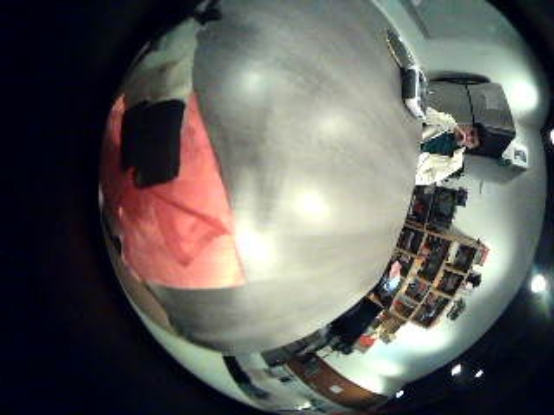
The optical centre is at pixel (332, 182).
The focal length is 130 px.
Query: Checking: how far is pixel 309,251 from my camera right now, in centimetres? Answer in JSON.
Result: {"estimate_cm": 17.5}
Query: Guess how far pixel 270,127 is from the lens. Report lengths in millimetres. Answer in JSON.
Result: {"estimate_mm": 116}
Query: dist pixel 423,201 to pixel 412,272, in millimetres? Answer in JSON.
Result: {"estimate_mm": 1050}
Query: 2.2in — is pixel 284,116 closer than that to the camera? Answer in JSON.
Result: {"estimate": false}
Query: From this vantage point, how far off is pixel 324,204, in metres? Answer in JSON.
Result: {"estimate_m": 0.180}
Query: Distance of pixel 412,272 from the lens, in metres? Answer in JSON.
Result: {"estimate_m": 1.409}
